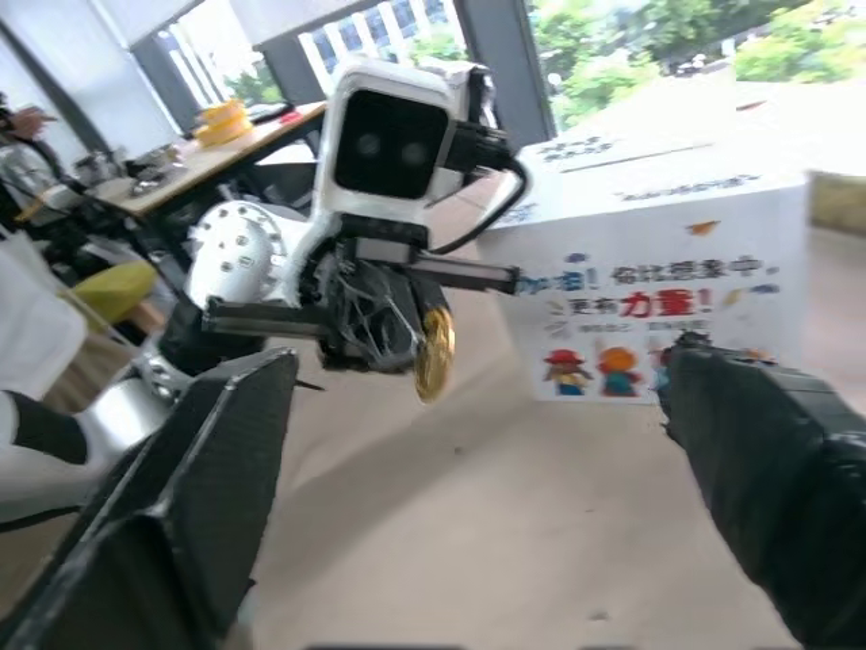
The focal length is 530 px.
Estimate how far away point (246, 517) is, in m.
0.076
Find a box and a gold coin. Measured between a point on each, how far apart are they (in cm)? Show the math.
Box: pixel (647, 249), depth ≈ 27.1 cm
Gold coin: pixel (435, 359), depth ≈ 20.6 cm
Difference across the image ≈ 12.1 cm
Depth difference = 27.1 − 20.6 = 6.5 cm
Straight-line distance = √(difference across the image² + depth difference²) = √(12.1² + 6.5²) = 13.7 cm
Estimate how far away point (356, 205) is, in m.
0.220
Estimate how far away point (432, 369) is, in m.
0.208
